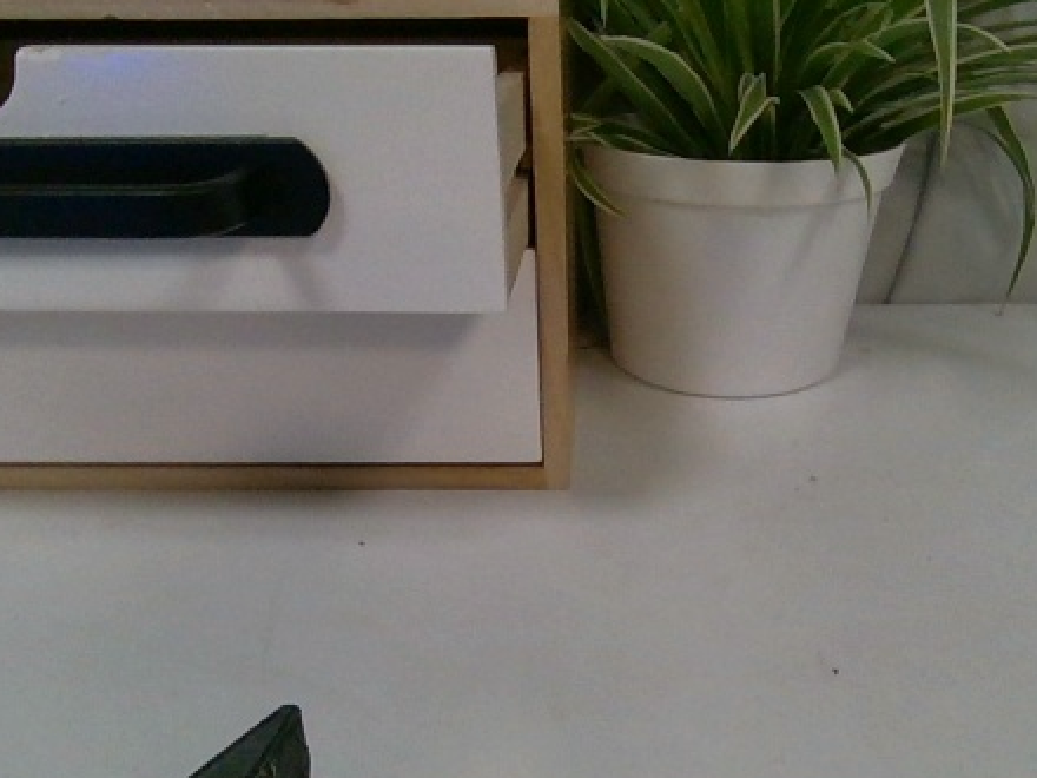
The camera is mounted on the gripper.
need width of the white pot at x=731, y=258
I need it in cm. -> About 14.1 centimetres across.
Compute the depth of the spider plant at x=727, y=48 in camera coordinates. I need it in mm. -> That's 461 millimetres.
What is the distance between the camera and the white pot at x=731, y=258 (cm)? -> Maybe 48.5 centimetres.
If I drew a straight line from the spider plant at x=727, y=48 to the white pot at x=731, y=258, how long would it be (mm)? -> That's roughly 101 millimetres.
